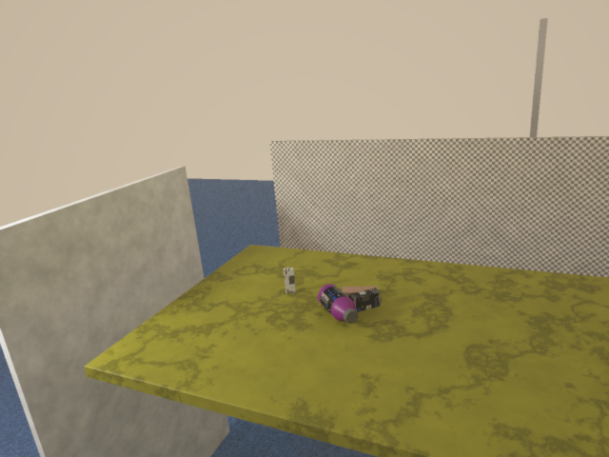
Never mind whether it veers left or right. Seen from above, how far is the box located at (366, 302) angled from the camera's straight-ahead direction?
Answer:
72°
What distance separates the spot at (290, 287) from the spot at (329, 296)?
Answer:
16.0 cm
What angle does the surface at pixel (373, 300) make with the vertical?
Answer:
0°
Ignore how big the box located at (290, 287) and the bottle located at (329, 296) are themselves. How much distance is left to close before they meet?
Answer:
10.4 cm
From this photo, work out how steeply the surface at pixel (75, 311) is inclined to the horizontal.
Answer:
90°
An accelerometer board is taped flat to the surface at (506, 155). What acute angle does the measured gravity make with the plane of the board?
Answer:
0°
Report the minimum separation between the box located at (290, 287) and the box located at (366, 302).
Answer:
16.4 cm
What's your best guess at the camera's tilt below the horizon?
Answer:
19°
